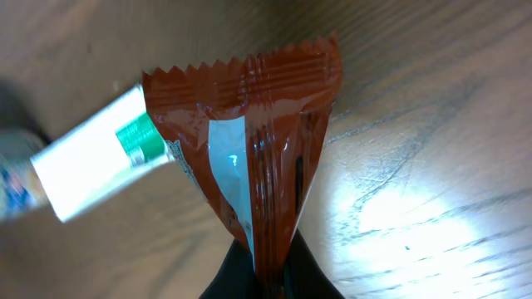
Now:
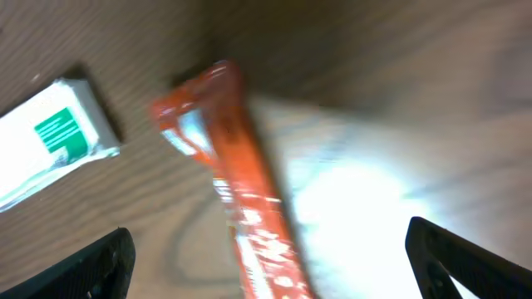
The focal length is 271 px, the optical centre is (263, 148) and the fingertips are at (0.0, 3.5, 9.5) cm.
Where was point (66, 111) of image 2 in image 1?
[144, 114]
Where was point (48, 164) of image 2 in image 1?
[126, 164]
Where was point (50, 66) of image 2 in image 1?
[128, 74]
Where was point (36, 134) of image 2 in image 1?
[117, 138]
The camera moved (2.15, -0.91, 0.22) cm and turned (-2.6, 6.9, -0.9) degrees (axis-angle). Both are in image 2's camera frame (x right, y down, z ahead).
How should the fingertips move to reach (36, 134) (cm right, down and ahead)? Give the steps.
Match in image 1: (117, 138)
Lens distortion: small
With the camera's turn undone = (117, 138) rotated by (2.6, -6.9, 0.9) degrees = (71, 122)
Shift in x = 71 - 36 = 35 px
Pixels from centre = 71 - 263 = -192 px
Depth = (focal length × move right - pixels from centre × move ahead) / shift = (271 × 2.15 - (-192) × 0.22) / 35 = (582.65 - (-42.24)) / 35 = 624.89 / 35 = 17.9 cm
Right of the camera ≈ -15.2 cm
Down from the camera ≈ -0.9 cm
From the fingertips = (right, down, depth) - fingertips = (-15.2, -0.9, 17.9) - (0.0, 3.5, 9.5) = (-15.2, -4.4, 8.4) cm
Between the fingers? no
